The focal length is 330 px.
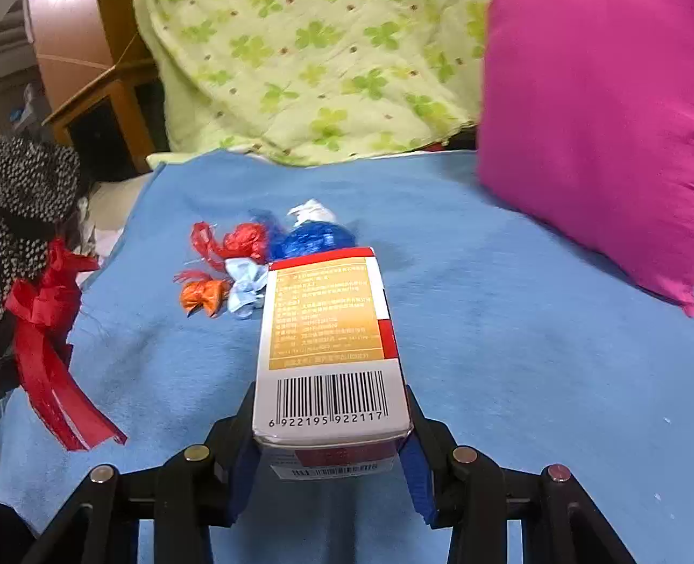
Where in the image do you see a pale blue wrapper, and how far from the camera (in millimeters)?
(246, 290), 325 millimeters

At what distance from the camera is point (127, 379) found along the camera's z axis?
284mm

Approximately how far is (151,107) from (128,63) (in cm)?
19.4

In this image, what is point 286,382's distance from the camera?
0.098 metres

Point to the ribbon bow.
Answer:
(47, 333)

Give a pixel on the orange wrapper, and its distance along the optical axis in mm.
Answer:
(203, 298), 345 mm

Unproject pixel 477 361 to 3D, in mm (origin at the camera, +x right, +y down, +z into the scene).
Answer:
(102, 60, 238)

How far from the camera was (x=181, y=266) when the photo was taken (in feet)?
1.474

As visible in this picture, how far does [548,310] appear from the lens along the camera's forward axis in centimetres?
26.4

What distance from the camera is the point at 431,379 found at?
0.761ft

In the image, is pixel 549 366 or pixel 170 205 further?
pixel 170 205

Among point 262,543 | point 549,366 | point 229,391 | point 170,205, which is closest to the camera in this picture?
point 262,543

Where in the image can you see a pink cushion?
[606, 123]

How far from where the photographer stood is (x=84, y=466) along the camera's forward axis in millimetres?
199

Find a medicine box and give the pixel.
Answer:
[329,349]

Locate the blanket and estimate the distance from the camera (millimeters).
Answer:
(536, 354), 232 millimeters

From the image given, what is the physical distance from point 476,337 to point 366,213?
0.247m

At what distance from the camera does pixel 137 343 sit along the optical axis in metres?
0.329

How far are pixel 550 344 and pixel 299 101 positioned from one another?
2.676 feet

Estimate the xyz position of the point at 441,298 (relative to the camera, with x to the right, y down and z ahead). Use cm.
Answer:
(8.7, 1.4, 29.6)

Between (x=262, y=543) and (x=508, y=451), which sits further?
(x=508, y=451)

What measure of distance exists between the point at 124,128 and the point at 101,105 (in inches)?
5.14

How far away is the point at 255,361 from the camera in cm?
27.4
